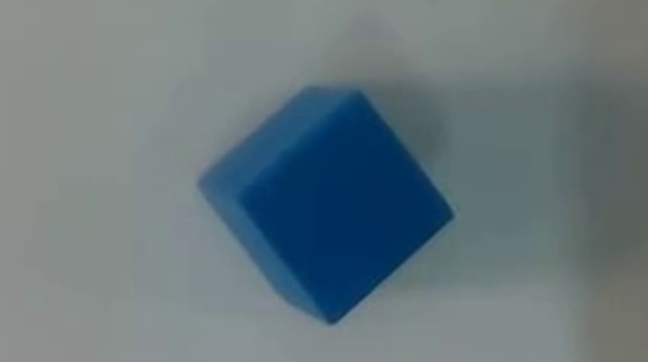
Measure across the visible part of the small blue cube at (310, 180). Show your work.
True span ≈ 3.7 cm
Opposite edges: (263, 124), (389, 275)
Apparent span = √((389 - 263)² + (275 - 124)²) = 197 px
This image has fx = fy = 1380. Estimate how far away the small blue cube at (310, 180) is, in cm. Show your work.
Distance from the camera = focal length × true span / apparent span = 1380 × 3.7 / 197 = 25.9 cm
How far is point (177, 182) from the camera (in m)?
0.259
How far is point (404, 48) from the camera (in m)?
0.271
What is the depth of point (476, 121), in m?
0.277
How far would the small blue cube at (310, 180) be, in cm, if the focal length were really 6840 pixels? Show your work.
Distance from the camera = focal length × true span / apparent span = 6840 × 3.7 / 197 = 128.5 cm
